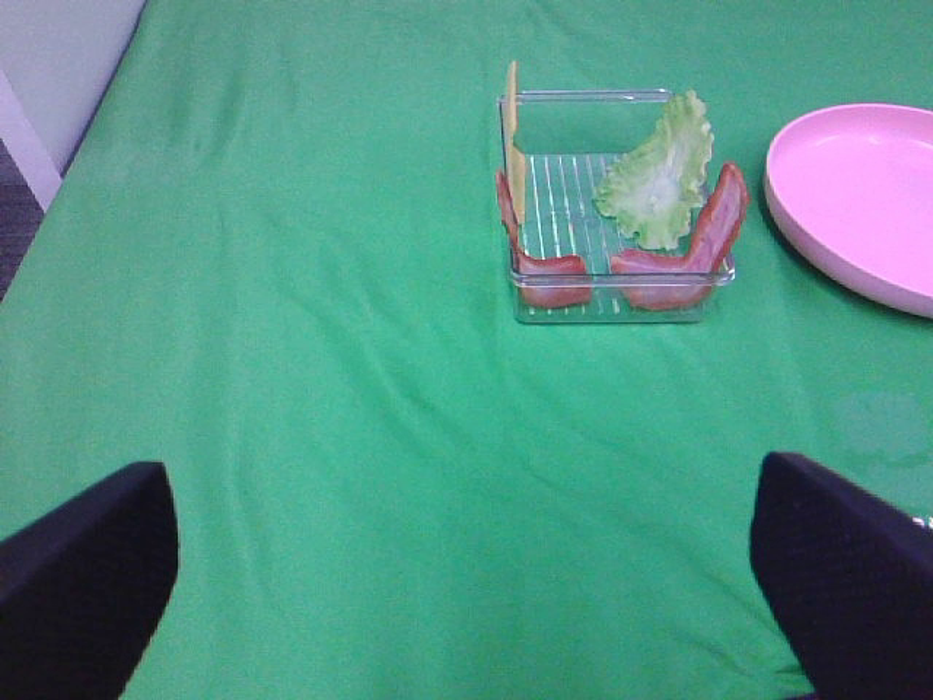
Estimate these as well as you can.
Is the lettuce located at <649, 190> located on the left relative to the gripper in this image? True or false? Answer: False
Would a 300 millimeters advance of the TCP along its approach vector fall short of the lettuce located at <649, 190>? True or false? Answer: True
